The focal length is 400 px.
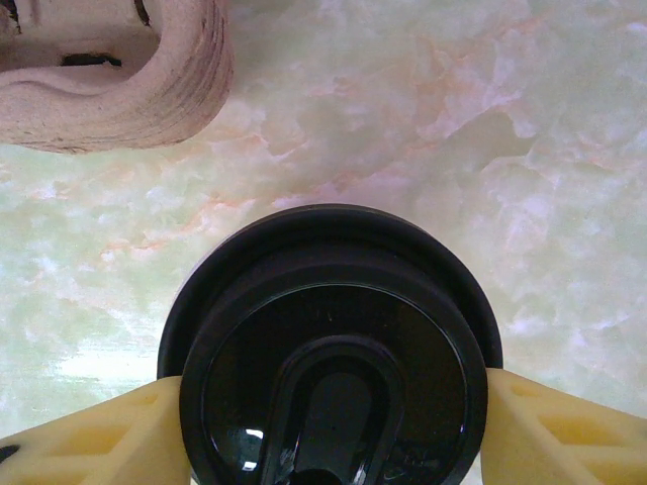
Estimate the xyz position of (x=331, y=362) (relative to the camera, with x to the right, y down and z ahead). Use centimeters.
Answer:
(0.1, 2.5, 8.2)

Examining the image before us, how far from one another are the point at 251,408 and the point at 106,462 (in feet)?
0.099

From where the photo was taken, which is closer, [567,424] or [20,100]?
[567,424]

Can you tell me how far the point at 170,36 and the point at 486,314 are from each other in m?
0.114

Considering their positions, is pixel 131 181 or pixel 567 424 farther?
pixel 131 181

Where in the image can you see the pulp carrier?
(111,71)

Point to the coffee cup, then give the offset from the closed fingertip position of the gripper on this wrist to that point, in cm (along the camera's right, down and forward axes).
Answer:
[329,354], offset (-0.1, -1.4, -1.2)

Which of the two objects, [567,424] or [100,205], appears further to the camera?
[100,205]

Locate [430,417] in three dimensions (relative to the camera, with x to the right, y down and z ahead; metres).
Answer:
(0.023, 0.039, 0.087)

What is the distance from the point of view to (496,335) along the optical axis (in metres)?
0.101

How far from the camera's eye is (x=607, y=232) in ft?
0.721

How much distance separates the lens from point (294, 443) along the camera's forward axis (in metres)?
0.084

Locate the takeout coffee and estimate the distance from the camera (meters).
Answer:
(329, 303), 0.082 meters

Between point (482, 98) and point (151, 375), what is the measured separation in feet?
0.777

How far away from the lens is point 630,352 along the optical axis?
23.2 centimetres

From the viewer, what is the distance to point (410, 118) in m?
0.206

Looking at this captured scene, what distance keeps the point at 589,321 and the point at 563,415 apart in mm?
193

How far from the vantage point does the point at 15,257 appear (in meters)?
0.209

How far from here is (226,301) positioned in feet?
0.268

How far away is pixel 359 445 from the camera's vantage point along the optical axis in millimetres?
85
